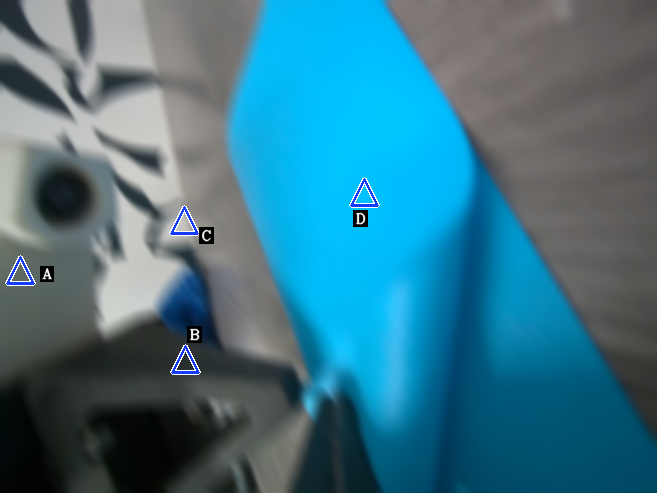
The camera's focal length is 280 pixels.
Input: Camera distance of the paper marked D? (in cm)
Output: 6.4
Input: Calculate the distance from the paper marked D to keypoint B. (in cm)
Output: 7.9
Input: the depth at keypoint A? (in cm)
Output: 9.3
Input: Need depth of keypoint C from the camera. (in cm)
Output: 60.9
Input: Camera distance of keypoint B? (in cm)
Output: 9.3
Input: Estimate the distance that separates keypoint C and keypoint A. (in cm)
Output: 56.1
